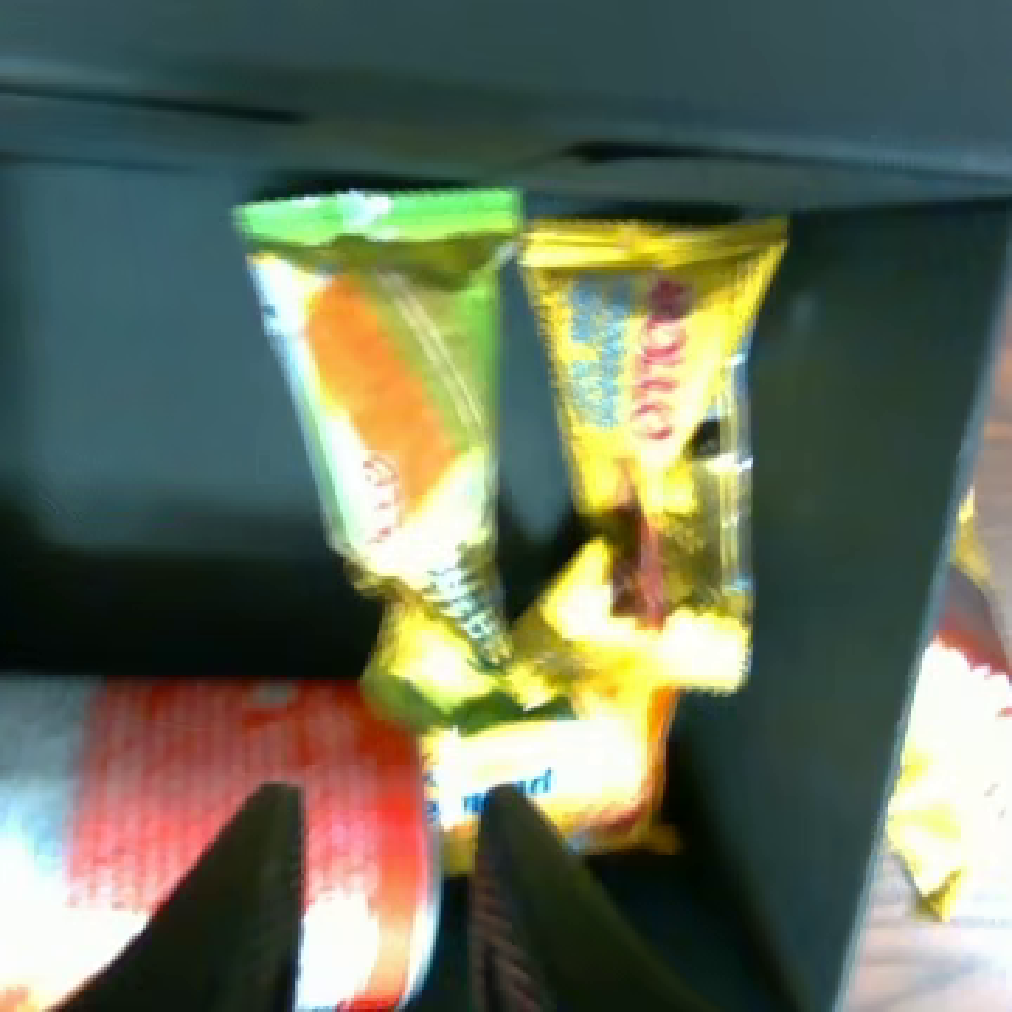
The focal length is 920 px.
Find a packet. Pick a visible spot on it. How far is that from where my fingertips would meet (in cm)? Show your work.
Where the fingertips would meet: pixel (374, 829), depth ≈ 9.5 cm
Packet: pixel (372, 262), depth ≈ 18.4 cm
Ahead = object depth − fingertip depth = 18.4 − 9.5 = 8.9 cm
Right of the fingertips ≈ -0.1 cm
Down from the fingertips ≈ -8.3 cm
Straight-line distance = √(ahead² + right² + down²) = √(8.9² + (-0.1)² + (-8.3)²) = 12.2 cm
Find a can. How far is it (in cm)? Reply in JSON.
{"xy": [49, 788], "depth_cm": 16.4}
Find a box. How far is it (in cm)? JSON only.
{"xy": [29, 473], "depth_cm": 20.5}
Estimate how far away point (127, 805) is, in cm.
16.6
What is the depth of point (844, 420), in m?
0.185
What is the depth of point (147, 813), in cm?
16.6
